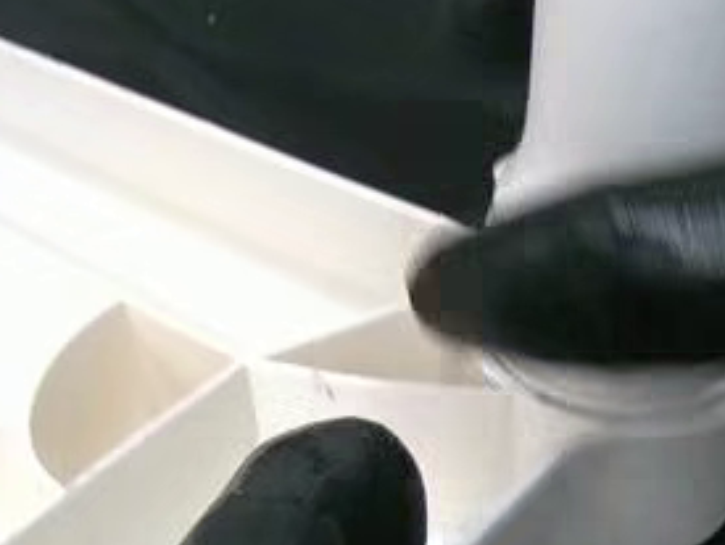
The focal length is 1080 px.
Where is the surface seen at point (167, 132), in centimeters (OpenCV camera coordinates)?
(-4.1, -2.9, 23.8)

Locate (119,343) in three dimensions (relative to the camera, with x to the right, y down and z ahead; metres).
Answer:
(-0.044, 0.013, 0.202)

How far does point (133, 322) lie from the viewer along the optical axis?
20.2cm

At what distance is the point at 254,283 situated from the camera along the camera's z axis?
0.234 meters

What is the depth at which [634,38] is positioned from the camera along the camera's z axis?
5.84 inches

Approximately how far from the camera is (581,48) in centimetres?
15.4

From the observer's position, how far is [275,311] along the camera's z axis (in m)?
0.227

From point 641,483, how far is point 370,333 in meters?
0.054

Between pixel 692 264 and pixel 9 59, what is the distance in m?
0.200

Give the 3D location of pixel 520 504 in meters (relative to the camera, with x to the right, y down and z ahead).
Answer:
(0.025, 0.037, 0.168)

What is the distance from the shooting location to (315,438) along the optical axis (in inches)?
3.55

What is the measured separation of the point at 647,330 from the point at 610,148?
36mm

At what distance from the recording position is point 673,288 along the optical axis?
0.127 metres

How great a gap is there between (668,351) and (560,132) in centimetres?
4.4

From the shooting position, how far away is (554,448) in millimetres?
174

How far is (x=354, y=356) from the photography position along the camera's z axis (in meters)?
0.191
